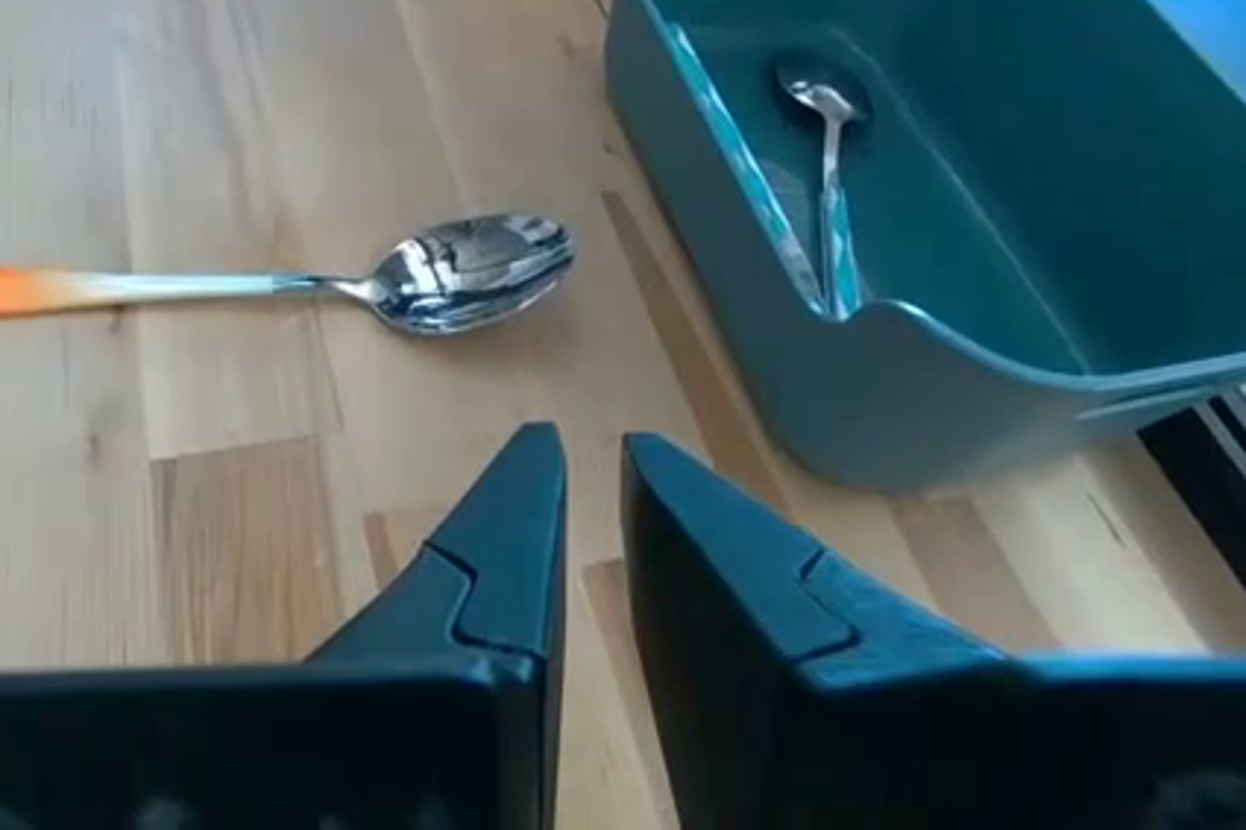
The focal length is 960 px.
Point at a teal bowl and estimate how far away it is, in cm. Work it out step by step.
Pixel: (1036, 159)
Opposite edges: (673, 232), (1152, 3)
Size in pixels = √((1152 - 673)² + (232 - 3)²) = 531 px
Actual size ≈ 15.2 cm
Distance = focal length · actual size / size in pixels = 960 · 15.2 / 531 = 27.5 cm
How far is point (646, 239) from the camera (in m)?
0.286
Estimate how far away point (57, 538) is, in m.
0.198
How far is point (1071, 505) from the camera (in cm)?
26.2
